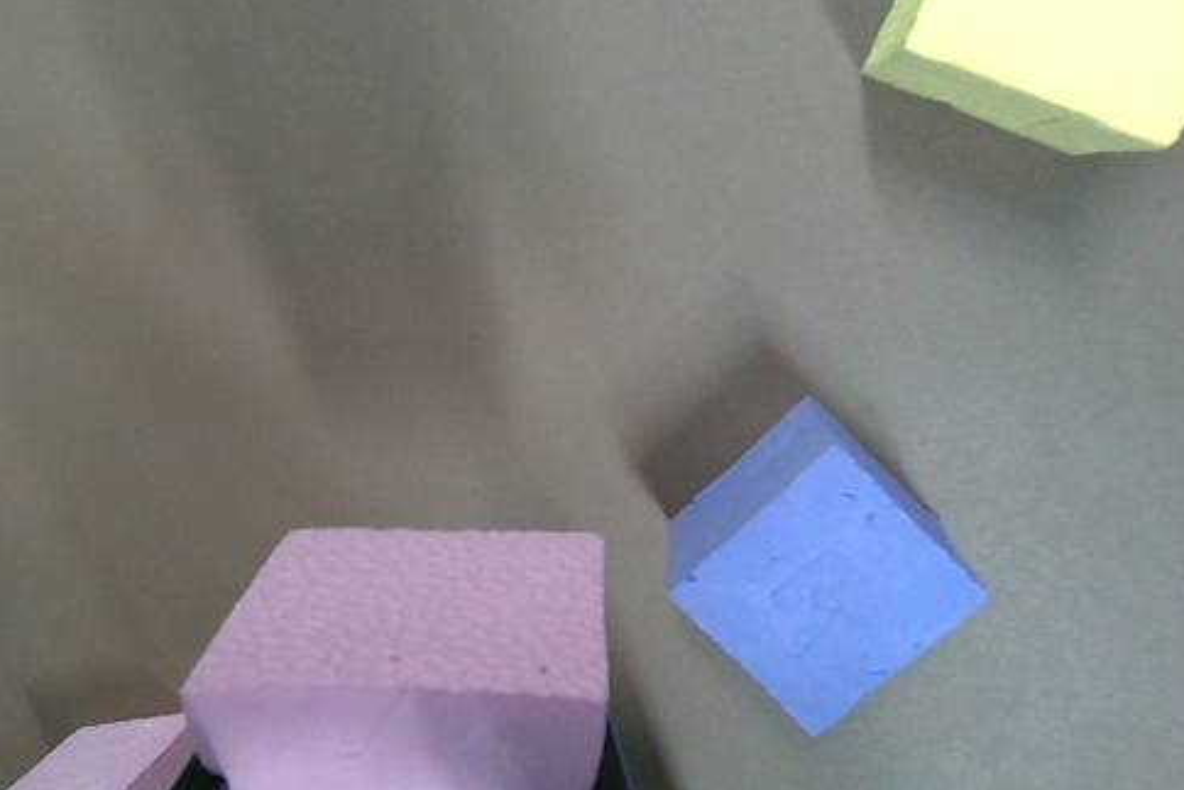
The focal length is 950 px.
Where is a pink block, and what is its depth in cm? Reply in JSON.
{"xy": [399, 698], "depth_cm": 12.7}
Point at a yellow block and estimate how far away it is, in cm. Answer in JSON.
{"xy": [1072, 6], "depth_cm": 20.6}
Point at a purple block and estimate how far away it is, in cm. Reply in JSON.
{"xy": [818, 571], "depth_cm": 25.1}
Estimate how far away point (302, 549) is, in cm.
16.8
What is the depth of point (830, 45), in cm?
27.1
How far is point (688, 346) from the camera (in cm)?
30.2
